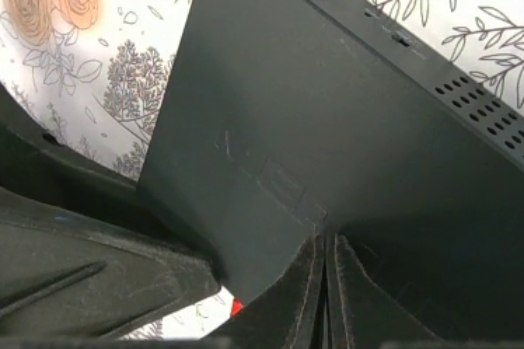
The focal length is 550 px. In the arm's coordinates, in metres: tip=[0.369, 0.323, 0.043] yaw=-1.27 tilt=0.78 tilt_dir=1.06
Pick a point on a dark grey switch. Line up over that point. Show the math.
Dark grey switch: pixel (359, 117)
Spot straight below the gripper: (379, 214)
Error right in the picture ≈ 0.008 m (as if seen from straight overhead; perspective puts the point's pixel left of the landing spot)
Error up in the picture ≈ 0.037 m
Picture right, in the arm's axes = (cos(yaw), sin(yaw)) = (cos(-1.27), sin(-1.27)) = (0.296, -0.955)
Picture up, in the arm's axes = (-sin(yaw), cos(yaw)) = (0.955, 0.296)
Move = error right × picture right + error up × picture up = 0.008 × (0.296, -0.955) + 0.037 × (0.955, 0.296) = (0.038, 0.003) m
Goal = tip + move = (0.369, 0.323) + (0.038, 0.003) = (0.407, 0.326) m
Distance to move = √(0.038² + 0.003²) = 0.038 m
Lined up to begin with (within 0.02 m)? 0.038 ≥ 0.02, so no
